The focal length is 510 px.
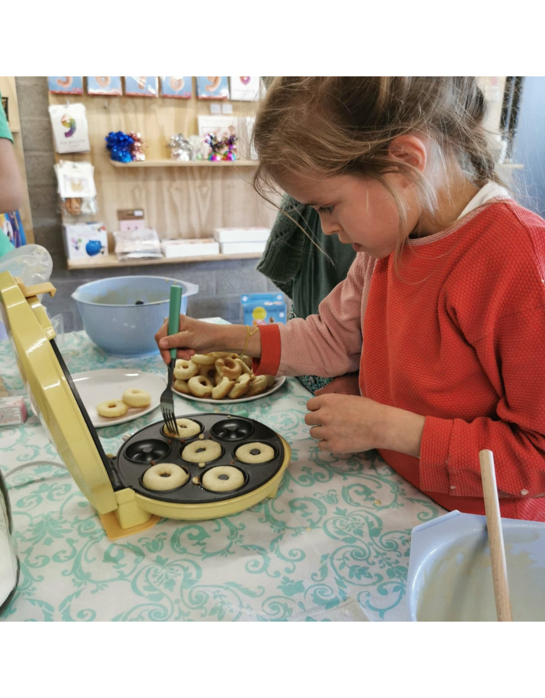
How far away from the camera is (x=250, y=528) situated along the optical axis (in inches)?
25.8

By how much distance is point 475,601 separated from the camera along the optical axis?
542mm

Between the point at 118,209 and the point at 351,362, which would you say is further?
the point at 118,209

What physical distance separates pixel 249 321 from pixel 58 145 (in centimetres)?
128

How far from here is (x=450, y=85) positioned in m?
0.62

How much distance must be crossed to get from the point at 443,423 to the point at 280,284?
896mm

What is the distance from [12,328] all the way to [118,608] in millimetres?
320

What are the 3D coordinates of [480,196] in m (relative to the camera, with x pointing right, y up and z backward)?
(0.27, 0.20, -0.67)

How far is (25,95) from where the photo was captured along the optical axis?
2.36 m

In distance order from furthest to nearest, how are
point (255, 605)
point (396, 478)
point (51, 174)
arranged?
1. point (51, 174)
2. point (396, 478)
3. point (255, 605)

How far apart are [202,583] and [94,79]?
2.51 m

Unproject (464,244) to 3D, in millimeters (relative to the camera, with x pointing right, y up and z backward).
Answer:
(250, 136, -662)

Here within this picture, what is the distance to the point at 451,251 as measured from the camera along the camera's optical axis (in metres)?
0.68

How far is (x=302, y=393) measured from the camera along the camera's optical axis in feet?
3.46

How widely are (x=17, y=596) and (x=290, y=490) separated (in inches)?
14.2

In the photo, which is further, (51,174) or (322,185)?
(51,174)

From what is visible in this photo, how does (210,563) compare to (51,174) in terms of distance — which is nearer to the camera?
(210,563)

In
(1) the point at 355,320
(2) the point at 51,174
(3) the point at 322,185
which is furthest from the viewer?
(2) the point at 51,174

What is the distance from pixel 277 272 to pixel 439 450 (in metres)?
0.90

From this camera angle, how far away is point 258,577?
58cm

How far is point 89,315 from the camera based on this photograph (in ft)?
3.92

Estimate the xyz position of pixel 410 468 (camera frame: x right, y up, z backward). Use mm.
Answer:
(207, -179, -761)

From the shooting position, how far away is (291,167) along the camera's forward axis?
0.66 meters
